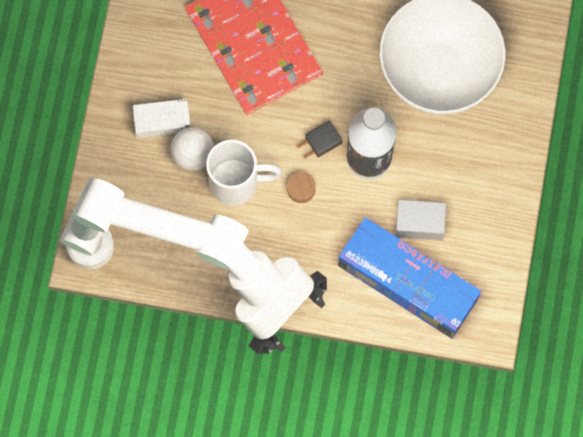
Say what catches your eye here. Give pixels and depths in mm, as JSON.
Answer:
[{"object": "box", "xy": [161, 117], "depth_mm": 3281}, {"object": "book", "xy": [254, 48], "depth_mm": 3328}]

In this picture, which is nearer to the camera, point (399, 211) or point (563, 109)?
point (399, 211)

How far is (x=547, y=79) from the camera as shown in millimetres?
3328

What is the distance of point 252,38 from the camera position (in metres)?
3.332

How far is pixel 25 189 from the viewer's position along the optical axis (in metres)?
4.056

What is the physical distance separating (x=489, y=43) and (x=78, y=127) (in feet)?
3.447

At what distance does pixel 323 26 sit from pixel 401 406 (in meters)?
0.893

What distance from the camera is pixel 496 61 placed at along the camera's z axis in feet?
10.788

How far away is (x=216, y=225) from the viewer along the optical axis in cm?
295.4

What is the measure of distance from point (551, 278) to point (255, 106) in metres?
0.930

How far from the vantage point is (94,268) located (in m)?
3.249

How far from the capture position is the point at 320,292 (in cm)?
311.0

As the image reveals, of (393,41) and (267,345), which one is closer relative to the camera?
(267,345)

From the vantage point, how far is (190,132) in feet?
10.652

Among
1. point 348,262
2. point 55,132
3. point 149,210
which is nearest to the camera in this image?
point 149,210

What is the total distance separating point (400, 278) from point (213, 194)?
315mm

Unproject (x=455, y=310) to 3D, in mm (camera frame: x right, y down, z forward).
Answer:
(239, 134, 3173)

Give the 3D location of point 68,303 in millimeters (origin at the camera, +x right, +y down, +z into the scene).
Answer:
(-408, 156, 4004)
